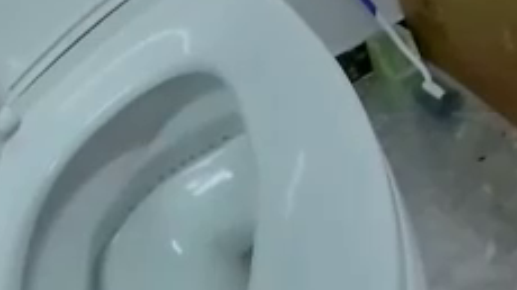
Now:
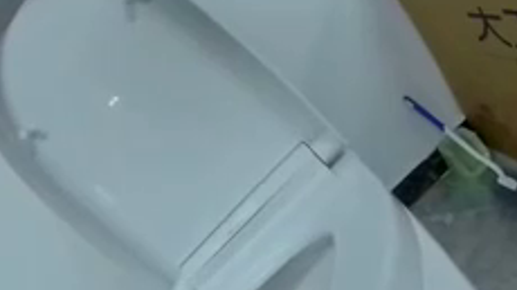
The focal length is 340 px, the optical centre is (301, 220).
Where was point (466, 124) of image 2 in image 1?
[403, 23]
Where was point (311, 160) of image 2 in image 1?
out of view
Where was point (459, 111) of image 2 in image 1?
[398, 5]
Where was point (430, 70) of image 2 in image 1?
out of view
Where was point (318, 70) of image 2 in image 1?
out of view
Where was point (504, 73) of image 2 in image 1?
out of view
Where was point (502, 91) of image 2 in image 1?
out of view
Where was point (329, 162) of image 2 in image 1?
out of view
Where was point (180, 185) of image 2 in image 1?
out of view
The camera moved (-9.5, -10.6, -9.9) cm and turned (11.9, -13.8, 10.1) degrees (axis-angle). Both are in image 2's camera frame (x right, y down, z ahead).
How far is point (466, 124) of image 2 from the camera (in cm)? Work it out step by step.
Match in image 1: (403, 23)
Lens distortion: too large to triangulate
Estimated depth ≈ 85.8 cm
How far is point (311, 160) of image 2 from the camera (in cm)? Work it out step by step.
Match in image 1: out of view, so can't triangulate
Estimated depth ≈ 49.2 cm
